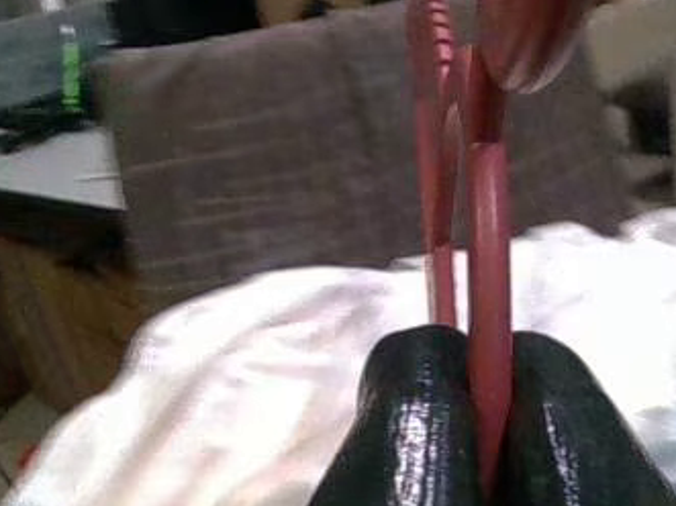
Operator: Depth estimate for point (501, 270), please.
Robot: 8.2 centimetres
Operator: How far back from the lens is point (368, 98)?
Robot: 59.3 centimetres
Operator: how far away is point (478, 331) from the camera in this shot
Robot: 8.0 centimetres
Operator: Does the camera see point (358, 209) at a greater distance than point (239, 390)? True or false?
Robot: true
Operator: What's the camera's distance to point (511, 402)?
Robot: 7.7 centimetres
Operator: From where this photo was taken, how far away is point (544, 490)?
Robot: 6.6 centimetres
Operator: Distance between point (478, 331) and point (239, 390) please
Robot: 22.2 centimetres
